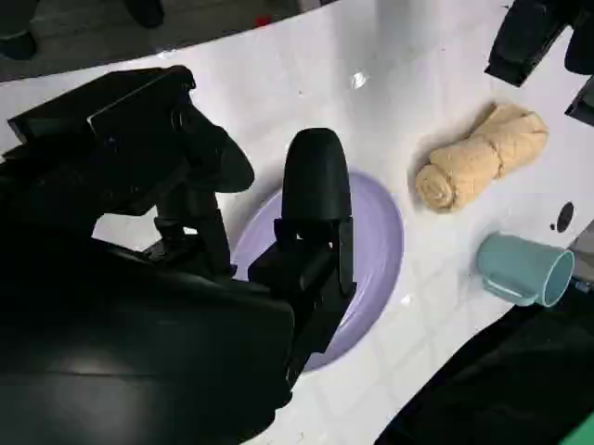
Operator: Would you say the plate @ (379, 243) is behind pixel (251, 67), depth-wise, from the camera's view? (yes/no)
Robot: yes
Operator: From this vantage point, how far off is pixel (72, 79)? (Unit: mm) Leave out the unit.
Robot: 199
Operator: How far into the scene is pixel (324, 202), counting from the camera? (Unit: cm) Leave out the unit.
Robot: 11.5
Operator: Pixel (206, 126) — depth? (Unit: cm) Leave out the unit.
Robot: 9.9
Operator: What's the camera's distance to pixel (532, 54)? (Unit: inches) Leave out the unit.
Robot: 8.1
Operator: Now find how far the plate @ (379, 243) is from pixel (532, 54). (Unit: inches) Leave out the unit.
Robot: 8.1
